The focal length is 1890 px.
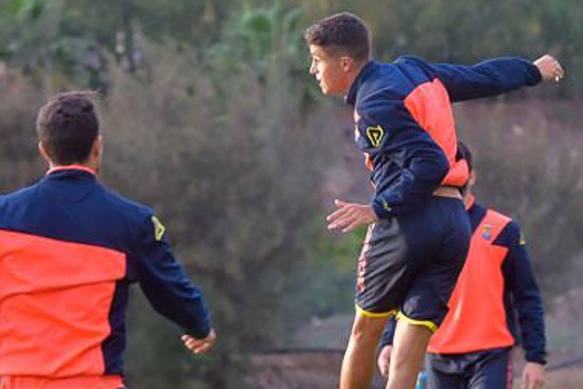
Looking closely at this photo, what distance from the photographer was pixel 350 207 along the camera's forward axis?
31.1 feet

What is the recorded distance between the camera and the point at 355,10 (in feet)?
250

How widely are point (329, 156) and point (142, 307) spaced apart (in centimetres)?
776

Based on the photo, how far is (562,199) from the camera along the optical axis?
45.0 meters

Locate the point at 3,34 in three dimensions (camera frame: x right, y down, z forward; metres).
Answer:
(-8.66, -4.80, 56.99)

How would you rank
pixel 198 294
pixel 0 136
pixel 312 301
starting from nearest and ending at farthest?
pixel 198 294 → pixel 0 136 → pixel 312 301

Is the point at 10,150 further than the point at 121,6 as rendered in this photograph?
No

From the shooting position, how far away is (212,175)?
38475 millimetres

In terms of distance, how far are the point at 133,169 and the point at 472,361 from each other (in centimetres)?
2684

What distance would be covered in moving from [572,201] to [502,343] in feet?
112

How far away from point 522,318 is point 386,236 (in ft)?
7.00

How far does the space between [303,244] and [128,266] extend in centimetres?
3125

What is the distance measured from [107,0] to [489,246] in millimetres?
58233

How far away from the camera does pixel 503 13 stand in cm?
7633

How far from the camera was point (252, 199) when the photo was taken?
38533 millimetres

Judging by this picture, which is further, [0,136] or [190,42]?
[190,42]

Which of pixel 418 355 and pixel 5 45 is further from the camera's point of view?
pixel 5 45

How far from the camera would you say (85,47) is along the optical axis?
60.3 m

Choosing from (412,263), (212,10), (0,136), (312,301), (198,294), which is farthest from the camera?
(212,10)

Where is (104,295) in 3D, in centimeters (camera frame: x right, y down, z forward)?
(-78, 42, 790)

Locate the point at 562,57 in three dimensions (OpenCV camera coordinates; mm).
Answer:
(11196, -5643, 78503)

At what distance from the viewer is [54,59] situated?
59.5 meters

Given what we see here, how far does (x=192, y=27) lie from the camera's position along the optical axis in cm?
6881
